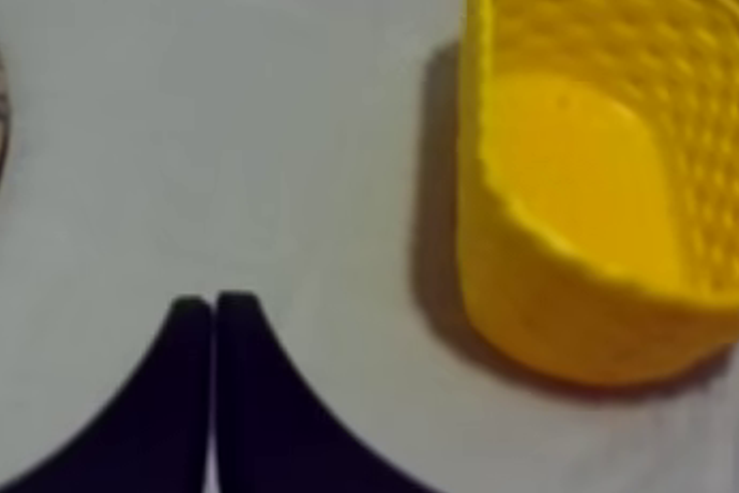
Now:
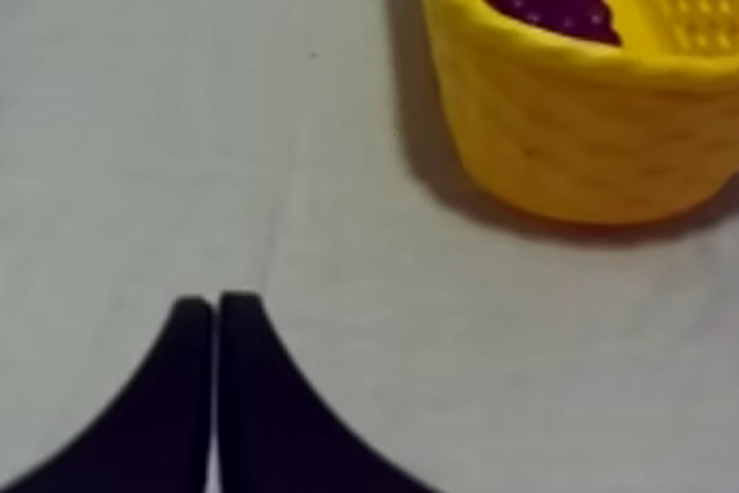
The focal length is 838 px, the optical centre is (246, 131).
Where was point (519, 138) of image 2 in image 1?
[519, 305]
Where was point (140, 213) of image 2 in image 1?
[159, 287]
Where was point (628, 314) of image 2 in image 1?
[577, 465]
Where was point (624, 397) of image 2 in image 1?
out of view
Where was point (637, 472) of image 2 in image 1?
out of view
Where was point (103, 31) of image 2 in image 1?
[150, 83]
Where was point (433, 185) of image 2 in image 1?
[431, 309]
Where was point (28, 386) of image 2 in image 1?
[34, 439]
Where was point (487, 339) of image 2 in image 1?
[448, 468]
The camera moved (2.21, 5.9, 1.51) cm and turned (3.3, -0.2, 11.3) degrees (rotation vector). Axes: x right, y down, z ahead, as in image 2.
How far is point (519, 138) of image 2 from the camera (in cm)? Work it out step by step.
In image 1: (519, 305)
Lens distortion: too large to triangulate
Depth by eye ≈ 28.0 cm
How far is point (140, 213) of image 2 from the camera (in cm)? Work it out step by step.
In image 1: (159, 287)
Lens distortion: small
Corrected for the turn = (159, 287) rotated by (-3.3, 0.2, -11.3) degrees = (198, 351)
Parallax in y = 351 - 213 = 138 px
Pixels from centre = 351 - 131 = 220 px
Depth = (focal length * move down - pixels from centre * move ahead) / parallax = (838 * 5.9 - 220 * 1.51) / 138 = (4944.2 - 332.2) / 138 = 4612 / 138 = 33.4 cm
